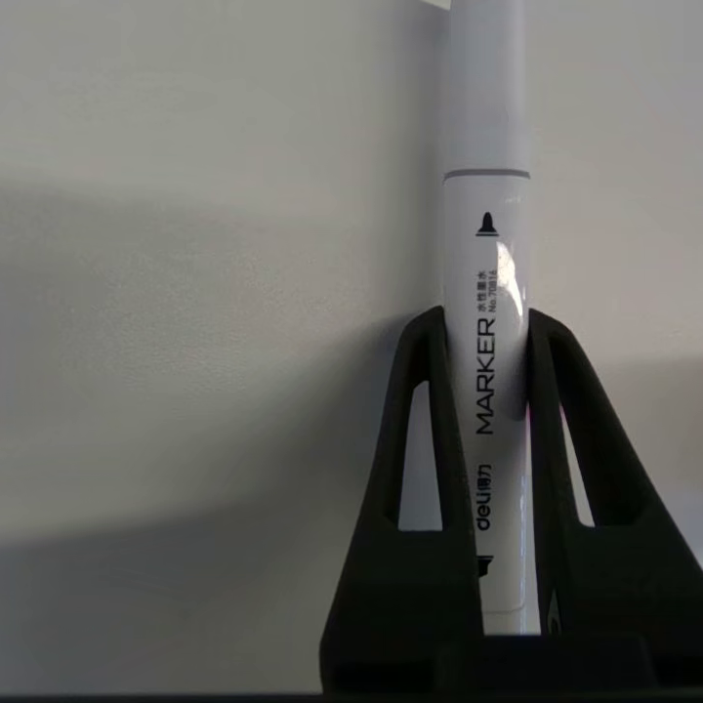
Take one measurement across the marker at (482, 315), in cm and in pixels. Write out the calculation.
Physical size ≈ 1.5 cm
Edges: (445, 315), (527, 315)
Size in pixels = 527 - 445 = 82 px
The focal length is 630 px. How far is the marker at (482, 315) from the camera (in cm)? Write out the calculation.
Depth = focal length × physical size / size in pixels = 630 × 1.5 / 82 = 11.5 cm
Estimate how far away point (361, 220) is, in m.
0.130
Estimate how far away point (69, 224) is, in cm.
10.0
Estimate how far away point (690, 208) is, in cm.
19.5
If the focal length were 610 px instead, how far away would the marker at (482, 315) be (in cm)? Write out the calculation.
Depth = focal length × physical size / size in pixels = 610 × 1.5 / 82 = 11.2 cm
